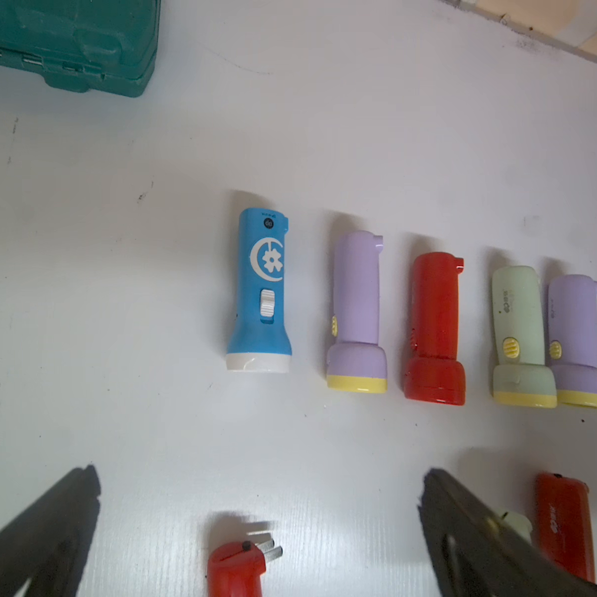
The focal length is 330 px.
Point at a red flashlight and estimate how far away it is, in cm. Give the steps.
Position in the image: (435, 382)
Edges: (434, 252), (434, 402)
Apparent size = 402 − 252 = 150 px
Real size ≈ 11.9 cm
Depth = focal length × real size / apparent size = 330 × 11.9 / 150 = 26.2 cm
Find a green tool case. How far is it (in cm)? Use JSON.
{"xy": [86, 44], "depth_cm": 21.3}
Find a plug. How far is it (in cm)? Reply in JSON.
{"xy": [239, 560], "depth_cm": 22.9}
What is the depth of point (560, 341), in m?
0.33
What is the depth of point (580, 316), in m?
0.33
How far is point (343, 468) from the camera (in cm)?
27.5
